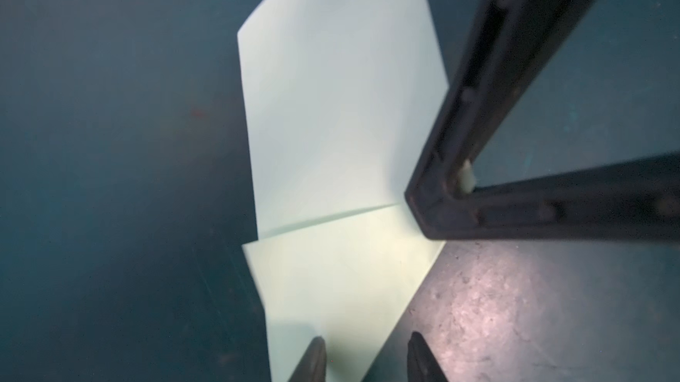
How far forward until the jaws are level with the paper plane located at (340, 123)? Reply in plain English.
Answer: That'd be 6.6 centimetres.
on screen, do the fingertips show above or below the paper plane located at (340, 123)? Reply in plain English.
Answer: The fingertips appear below the paper plane located at (340, 123) in the picture.
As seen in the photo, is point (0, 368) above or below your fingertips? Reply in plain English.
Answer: In the photo, point (0, 368) is below the fingertips.
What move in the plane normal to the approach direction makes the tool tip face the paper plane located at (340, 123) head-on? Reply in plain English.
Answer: It needs 1.1 centimetres left and 5.7 centimetres up.
